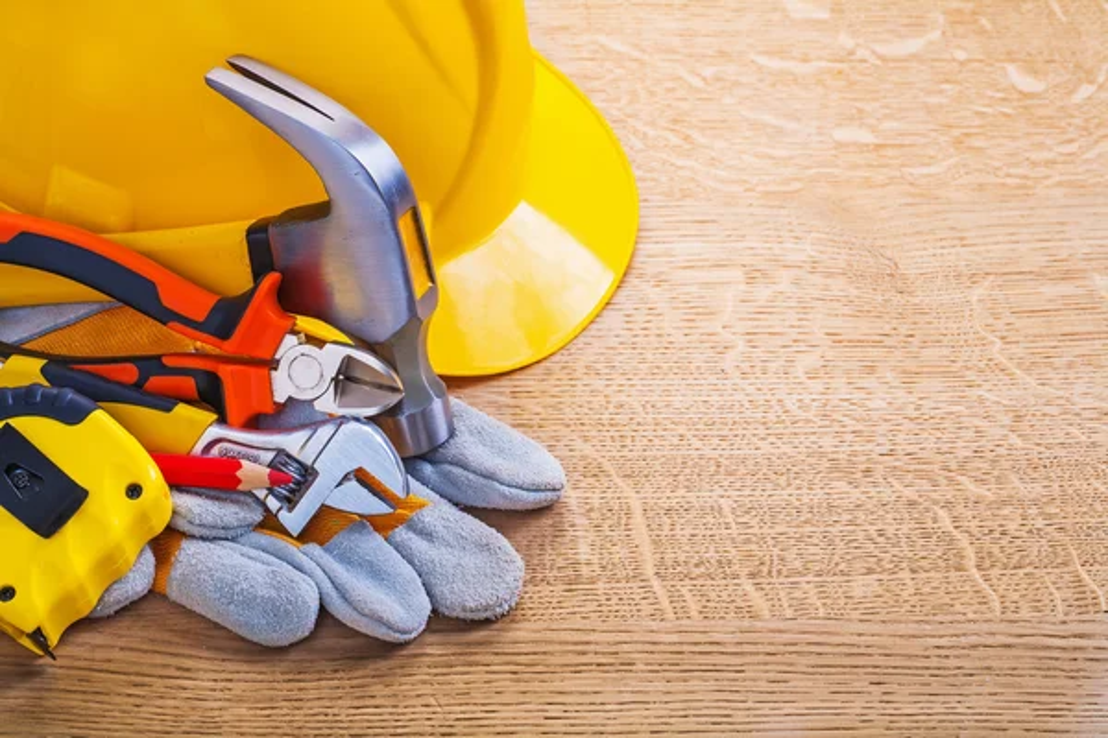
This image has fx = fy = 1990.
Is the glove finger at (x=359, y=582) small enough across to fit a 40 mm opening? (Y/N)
Y
